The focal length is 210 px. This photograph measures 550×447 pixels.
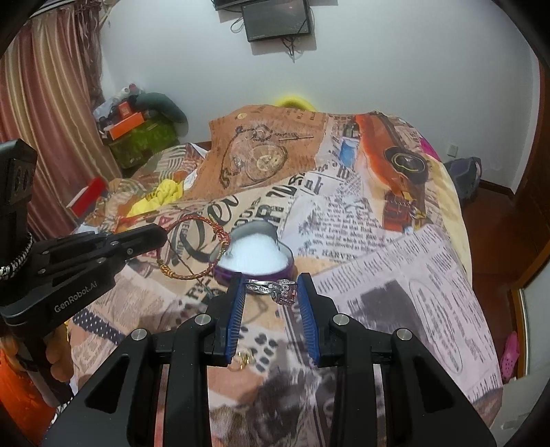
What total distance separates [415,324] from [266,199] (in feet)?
0.935

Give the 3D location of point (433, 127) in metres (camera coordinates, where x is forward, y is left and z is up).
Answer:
(0.993, -1.124, 0.673)

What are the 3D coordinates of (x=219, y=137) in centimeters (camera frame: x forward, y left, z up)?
(65.3, 16.0, 29.9)

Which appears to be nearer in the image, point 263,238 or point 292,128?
point 263,238

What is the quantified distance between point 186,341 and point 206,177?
633mm

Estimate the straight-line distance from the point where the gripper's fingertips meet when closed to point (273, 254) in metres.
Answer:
0.137

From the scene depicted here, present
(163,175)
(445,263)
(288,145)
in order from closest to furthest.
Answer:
(445,263) < (288,145) < (163,175)

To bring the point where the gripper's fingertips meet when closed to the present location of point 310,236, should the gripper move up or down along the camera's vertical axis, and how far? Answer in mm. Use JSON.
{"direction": "up", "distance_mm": 23}

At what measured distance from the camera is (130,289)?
0.850ft

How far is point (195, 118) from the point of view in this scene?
1.498 meters

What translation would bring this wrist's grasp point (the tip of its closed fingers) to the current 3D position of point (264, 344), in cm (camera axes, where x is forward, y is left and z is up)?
(6.0, 0.5, -8.1)

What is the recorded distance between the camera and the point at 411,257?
23.5 cm

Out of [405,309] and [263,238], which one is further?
[263,238]

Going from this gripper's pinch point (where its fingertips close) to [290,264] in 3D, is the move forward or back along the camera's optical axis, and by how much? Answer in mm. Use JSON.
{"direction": "forward", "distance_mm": 107}

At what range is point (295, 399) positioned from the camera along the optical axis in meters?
0.129

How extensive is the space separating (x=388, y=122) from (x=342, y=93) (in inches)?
28.17

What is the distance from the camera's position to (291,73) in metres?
1.089

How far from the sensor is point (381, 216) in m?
0.295

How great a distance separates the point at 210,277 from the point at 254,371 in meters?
0.135

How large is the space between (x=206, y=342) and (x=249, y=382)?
0.416 ft

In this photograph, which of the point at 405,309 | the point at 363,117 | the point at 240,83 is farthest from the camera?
the point at 240,83

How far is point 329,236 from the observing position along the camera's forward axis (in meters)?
0.290

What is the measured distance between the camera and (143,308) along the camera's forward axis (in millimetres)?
230

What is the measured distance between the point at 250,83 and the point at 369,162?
1117 millimetres

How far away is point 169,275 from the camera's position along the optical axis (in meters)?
0.296

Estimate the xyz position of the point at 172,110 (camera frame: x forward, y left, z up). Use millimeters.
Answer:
(1348, 743, 903)
